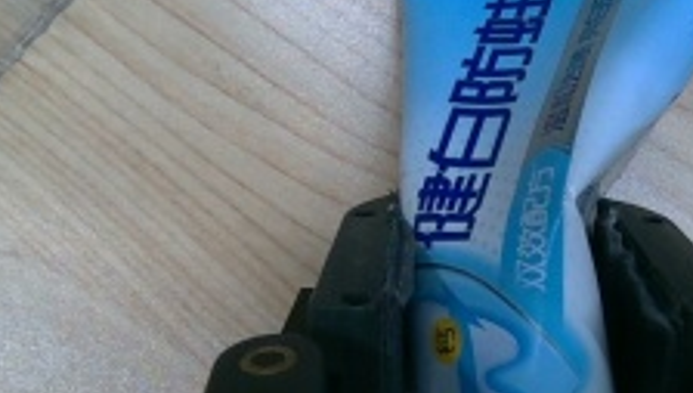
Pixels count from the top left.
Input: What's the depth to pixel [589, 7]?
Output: 8.2 centimeters.
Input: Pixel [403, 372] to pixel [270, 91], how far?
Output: They're about 5.7 centimeters apart.
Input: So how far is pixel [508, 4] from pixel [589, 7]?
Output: Around 1.0 centimeters.
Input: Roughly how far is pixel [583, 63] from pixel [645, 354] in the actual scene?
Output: About 3.6 centimeters apart.
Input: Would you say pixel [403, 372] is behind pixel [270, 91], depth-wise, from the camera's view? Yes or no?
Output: No
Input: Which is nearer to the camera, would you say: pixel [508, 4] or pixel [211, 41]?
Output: Pixel [508, 4] is closer to the camera.
